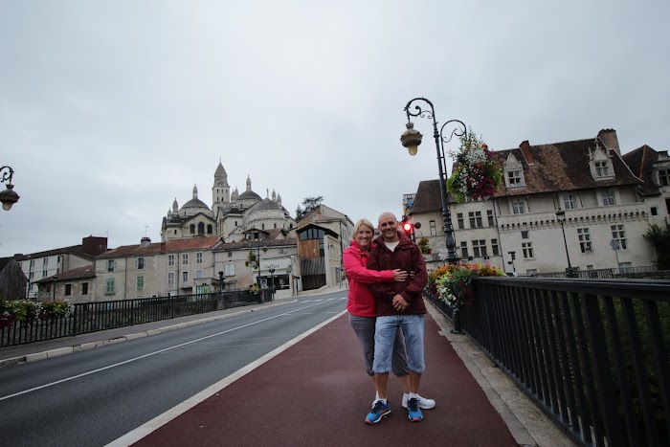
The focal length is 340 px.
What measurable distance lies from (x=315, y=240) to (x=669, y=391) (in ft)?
159

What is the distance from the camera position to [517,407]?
3238 millimetres

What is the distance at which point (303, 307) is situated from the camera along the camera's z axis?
68.9 feet

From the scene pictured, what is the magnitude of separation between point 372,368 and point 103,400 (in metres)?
3.82

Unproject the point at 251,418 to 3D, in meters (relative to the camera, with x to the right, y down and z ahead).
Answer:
(-0.87, 2.02, 3.50)

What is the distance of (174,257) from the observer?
50469mm

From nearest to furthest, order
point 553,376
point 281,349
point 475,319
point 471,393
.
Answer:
point 553,376
point 471,393
point 475,319
point 281,349

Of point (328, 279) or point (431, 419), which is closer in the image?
point (431, 419)

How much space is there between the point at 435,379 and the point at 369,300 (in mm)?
1827

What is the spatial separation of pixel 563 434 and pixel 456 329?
504cm

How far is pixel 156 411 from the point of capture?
3994 mm

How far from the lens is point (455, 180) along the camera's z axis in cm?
802

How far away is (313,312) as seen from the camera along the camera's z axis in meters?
16.9

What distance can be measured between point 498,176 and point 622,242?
1328 inches

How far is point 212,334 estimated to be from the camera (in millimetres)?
10992

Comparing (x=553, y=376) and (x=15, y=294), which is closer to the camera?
(x=553, y=376)

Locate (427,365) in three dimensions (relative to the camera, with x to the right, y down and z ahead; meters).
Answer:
(1.40, 2.15, 5.12)

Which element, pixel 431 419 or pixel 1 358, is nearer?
pixel 431 419

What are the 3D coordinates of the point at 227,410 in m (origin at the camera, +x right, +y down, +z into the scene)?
(-1.20, 2.09, 3.77)

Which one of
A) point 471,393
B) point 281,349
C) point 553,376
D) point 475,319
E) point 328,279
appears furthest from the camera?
point 328,279

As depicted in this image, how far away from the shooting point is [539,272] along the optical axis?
32469 mm

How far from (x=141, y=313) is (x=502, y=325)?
15.9 meters

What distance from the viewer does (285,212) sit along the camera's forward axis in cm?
7869
